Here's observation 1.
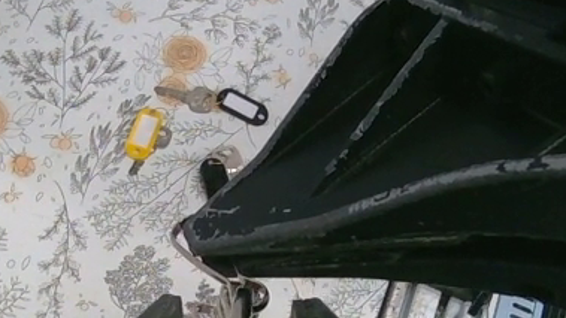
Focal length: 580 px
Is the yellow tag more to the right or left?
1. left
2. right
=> 1
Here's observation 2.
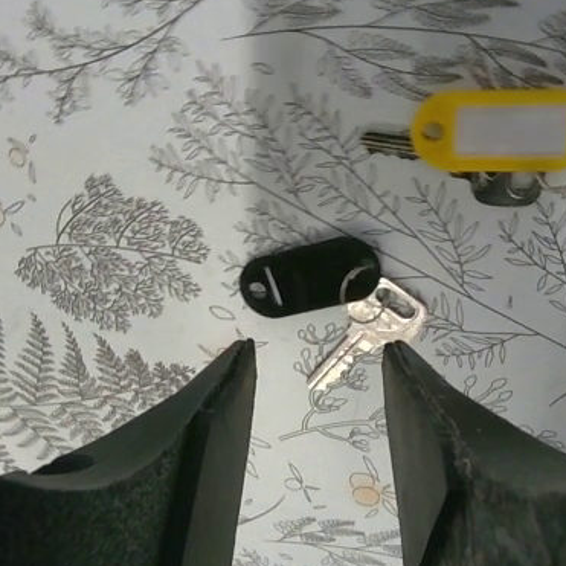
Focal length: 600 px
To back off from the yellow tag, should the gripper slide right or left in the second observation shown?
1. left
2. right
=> 1
